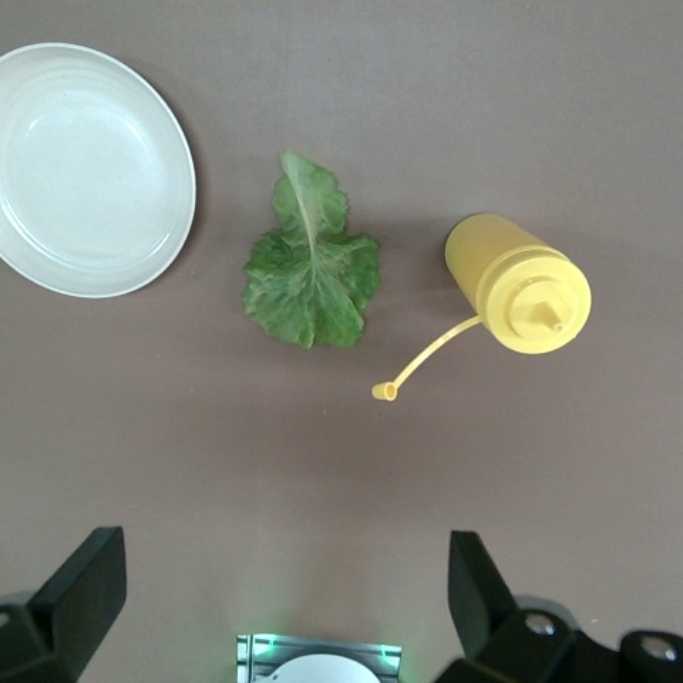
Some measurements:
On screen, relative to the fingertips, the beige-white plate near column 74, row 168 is higher.
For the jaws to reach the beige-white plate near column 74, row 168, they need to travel 20.0 cm left, 17.2 cm up and 31.9 cm forward.
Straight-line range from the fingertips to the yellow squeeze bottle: 21.8 cm.
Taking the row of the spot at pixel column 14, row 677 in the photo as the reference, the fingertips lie above it.
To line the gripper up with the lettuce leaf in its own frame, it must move 8.7 cm up.
